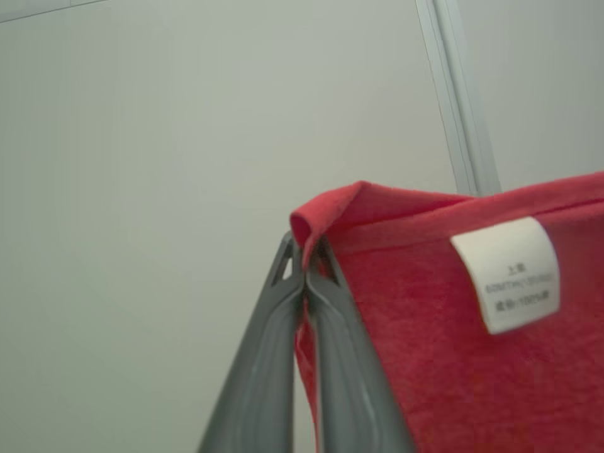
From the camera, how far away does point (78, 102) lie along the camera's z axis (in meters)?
0.49

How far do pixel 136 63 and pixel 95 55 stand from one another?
73mm

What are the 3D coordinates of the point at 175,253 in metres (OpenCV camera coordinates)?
(-0.189, 0.040, 0.466)

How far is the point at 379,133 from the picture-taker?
470 millimetres

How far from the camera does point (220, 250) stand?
0.46m

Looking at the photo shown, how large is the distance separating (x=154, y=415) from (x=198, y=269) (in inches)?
8.47

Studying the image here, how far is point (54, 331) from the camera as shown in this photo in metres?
0.46

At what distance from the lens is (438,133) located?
467 mm

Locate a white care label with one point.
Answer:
(508,274)

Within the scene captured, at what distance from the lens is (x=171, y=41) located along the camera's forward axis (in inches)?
19.43

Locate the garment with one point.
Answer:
[476,352]

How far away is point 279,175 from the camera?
47.0 centimetres

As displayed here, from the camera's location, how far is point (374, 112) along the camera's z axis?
47.4 cm

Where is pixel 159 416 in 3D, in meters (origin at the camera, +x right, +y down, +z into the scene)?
(-0.203, 0.271, 0.442)

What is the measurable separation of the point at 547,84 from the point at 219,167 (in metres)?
0.54
